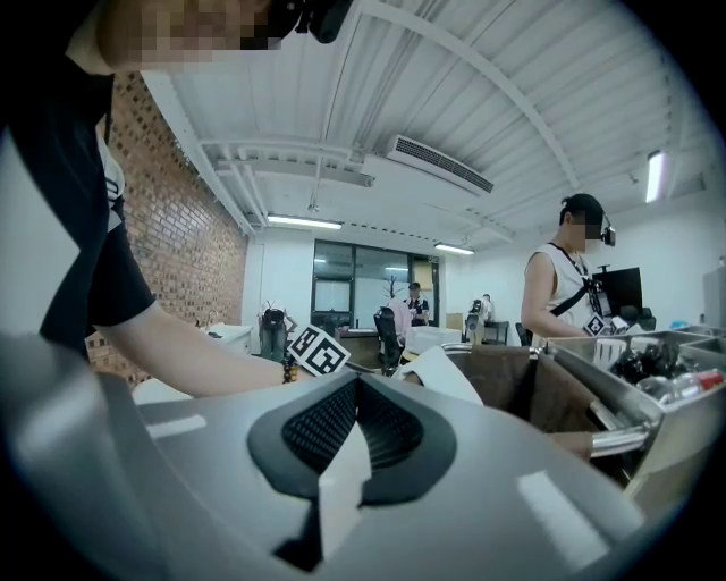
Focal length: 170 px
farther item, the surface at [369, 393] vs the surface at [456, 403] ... surface at [369, 393]
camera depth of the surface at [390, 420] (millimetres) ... 77
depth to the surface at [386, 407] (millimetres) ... 81
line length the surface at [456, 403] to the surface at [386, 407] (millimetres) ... 37
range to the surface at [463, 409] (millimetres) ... 63
